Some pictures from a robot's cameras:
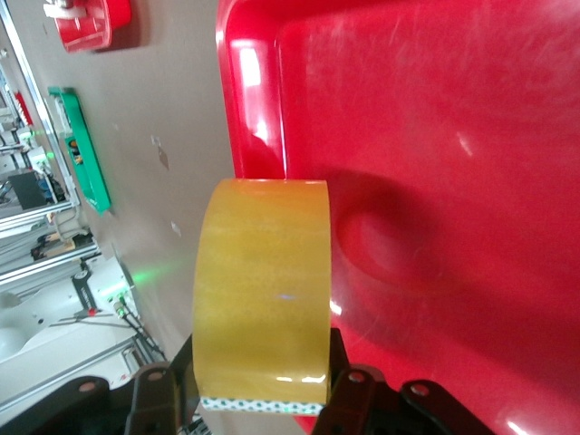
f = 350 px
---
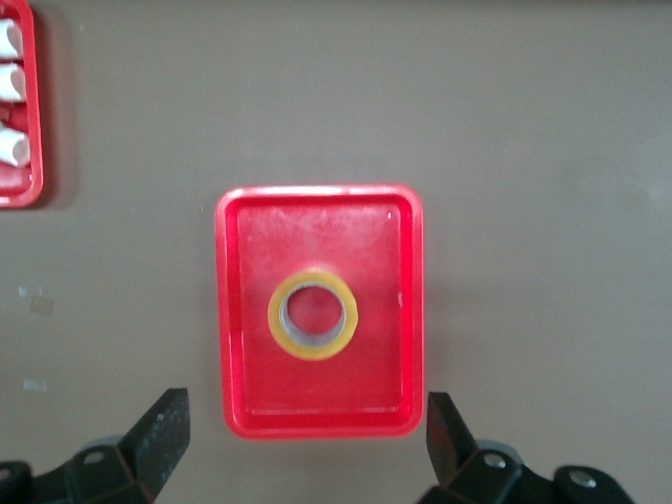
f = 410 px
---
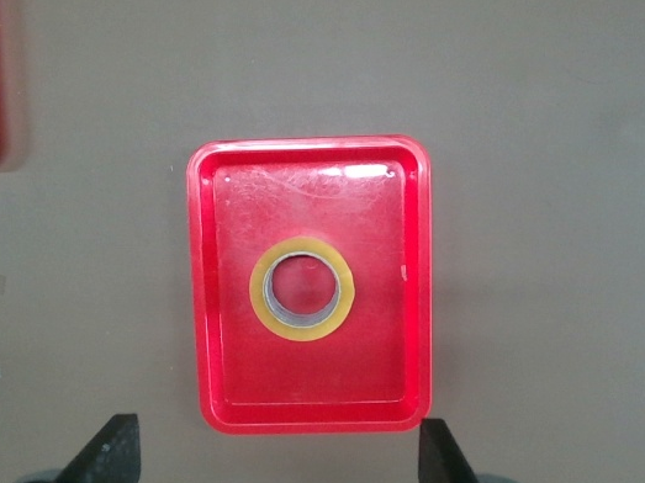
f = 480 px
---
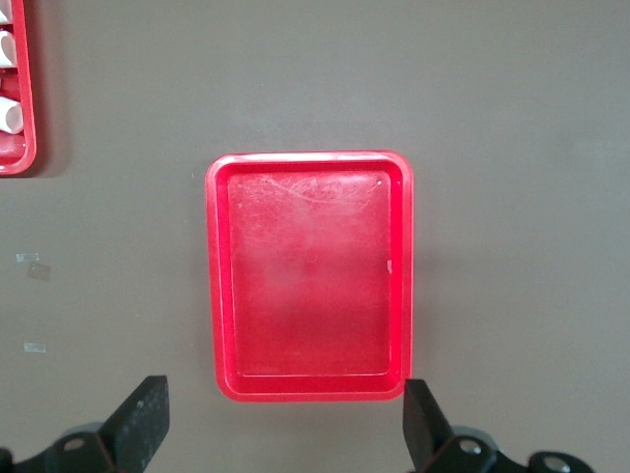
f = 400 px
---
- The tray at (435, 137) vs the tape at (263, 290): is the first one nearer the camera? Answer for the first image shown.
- no
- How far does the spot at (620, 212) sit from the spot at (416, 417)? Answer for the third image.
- 33.1 cm
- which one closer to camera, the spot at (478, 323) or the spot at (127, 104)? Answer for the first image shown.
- the spot at (478, 323)
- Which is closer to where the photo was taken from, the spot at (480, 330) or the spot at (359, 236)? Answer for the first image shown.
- the spot at (480, 330)
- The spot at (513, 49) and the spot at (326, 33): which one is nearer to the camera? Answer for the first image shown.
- the spot at (513, 49)
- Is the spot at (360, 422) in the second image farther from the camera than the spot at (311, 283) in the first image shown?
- yes
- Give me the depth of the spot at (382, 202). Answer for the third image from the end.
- 54.0 cm
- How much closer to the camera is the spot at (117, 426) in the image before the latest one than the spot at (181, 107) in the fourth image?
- 39.8 cm
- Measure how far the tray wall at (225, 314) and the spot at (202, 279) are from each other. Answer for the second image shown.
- 6.4 cm
